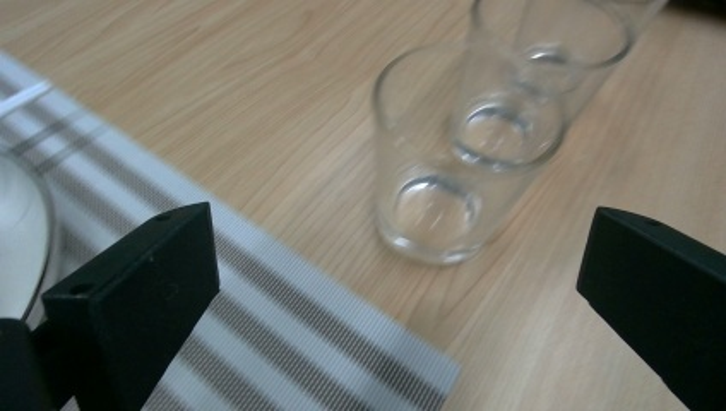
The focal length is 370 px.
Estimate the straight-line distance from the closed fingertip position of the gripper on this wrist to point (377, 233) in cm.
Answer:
9.5

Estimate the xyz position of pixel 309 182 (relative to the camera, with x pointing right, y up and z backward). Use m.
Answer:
(-0.033, 0.014, -0.226)

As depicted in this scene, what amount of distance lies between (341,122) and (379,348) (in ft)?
0.487

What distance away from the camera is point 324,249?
0.202 meters

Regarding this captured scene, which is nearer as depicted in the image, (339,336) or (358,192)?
(339,336)

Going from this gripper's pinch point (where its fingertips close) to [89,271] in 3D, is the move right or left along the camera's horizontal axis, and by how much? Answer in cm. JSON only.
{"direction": "left", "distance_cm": 5.4}

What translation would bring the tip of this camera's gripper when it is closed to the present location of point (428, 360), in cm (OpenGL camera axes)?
(2.1, -6.4, -5.9)

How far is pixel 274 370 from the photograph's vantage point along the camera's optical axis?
0.554ft

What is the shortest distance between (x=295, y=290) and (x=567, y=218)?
6.26 inches

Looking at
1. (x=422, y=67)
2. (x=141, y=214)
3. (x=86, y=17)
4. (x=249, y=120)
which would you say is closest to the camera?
(x=422, y=67)

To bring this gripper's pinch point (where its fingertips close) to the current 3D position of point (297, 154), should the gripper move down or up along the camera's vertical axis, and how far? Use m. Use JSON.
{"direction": "up", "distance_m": 0.040}

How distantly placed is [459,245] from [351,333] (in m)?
0.069

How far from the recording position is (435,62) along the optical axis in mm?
179

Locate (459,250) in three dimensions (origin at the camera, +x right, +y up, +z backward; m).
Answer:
(0.050, -0.023, -0.191)

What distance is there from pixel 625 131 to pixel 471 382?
0.203m

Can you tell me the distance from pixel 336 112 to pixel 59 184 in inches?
6.96

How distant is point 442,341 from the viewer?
177 mm

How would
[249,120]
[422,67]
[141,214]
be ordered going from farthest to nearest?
[249,120] → [141,214] → [422,67]

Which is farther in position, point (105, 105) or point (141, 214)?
point (105, 105)

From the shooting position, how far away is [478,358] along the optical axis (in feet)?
0.568

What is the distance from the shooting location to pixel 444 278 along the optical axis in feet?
0.637

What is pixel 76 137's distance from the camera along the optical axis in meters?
0.243

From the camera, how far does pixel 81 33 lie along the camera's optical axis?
1.001ft

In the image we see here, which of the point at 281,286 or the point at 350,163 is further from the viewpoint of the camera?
the point at 350,163

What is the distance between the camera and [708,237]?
0.209 metres

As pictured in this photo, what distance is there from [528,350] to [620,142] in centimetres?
16.1

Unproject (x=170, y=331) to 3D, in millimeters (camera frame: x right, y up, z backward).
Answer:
(-37, -24, -71)
